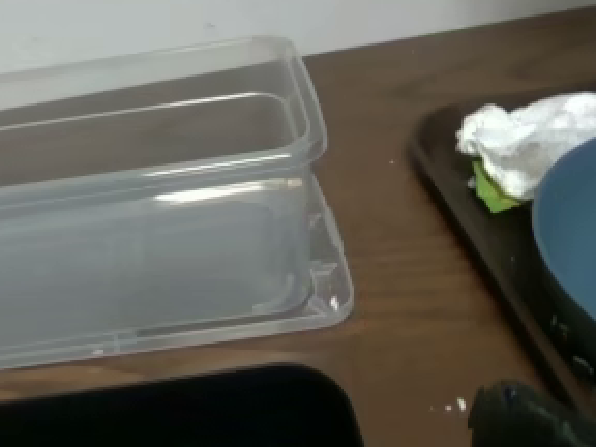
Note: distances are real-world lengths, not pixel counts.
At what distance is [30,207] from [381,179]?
0.794 feet

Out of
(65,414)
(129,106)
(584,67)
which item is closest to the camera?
(65,414)

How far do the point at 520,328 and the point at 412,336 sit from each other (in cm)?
4.8

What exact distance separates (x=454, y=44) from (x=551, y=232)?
0.320 meters

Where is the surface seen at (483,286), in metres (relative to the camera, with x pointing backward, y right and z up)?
(-0.355, 0.089, -0.030)

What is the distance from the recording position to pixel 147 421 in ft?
0.860

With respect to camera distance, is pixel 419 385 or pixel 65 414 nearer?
pixel 65 414

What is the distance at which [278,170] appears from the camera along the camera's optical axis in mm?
280

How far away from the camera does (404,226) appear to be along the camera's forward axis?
40.0 cm

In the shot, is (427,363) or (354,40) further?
(354,40)

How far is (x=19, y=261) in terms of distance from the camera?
30.1 centimetres

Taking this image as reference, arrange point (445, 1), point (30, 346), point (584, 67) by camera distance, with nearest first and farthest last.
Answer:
1. point (30, 346)
2. point (584, 67)
3. point (445, 1)

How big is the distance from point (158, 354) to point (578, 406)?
0.582 feet

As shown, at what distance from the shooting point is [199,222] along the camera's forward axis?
296 mm

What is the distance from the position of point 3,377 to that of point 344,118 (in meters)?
0.306

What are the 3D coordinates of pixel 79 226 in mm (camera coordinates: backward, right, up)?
(-298, -100, -2)

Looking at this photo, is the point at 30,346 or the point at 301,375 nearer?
the point at 301,375

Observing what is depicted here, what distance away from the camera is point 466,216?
0.389m

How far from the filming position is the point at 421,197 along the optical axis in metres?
0.422

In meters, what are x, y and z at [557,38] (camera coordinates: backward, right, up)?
(-0.591, 0.210, 0.154)

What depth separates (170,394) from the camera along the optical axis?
0.257 meters

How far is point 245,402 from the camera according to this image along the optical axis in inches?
10.37

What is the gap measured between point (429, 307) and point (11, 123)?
254 mm
